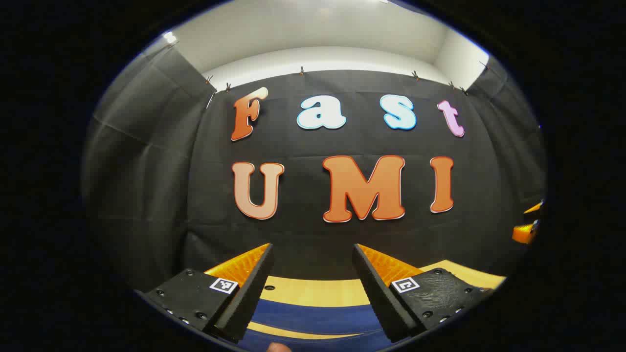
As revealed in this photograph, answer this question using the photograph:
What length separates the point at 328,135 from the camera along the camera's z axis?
28.75 inches

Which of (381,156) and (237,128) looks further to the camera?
(237,128)

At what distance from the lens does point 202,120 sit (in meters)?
0.844

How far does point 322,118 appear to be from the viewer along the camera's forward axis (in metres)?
0.743

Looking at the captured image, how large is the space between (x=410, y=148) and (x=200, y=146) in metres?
1.206

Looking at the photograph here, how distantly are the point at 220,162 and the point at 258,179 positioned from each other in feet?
0.967

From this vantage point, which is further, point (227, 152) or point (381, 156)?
point (227, 152)

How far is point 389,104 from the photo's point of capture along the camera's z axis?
2.049 ft

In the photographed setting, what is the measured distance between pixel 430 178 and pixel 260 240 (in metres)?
0.920

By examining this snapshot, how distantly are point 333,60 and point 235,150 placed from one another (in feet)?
3.195

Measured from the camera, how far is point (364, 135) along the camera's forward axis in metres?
0.676

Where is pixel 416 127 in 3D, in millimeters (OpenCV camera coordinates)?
(494, -274, 581)

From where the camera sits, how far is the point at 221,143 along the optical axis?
2.712 ft

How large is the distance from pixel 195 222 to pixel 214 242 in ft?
0.633

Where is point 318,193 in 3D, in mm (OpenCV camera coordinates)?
(28, 78, 725)

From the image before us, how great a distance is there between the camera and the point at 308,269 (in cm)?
72.2

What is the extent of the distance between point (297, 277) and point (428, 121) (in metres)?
1.170

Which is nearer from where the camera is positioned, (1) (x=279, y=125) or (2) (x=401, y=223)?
(2) (x=401, y=223)

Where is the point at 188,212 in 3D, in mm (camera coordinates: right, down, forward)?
(-816, 257, 774)

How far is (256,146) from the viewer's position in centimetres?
78.6

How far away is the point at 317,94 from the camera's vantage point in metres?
0.769
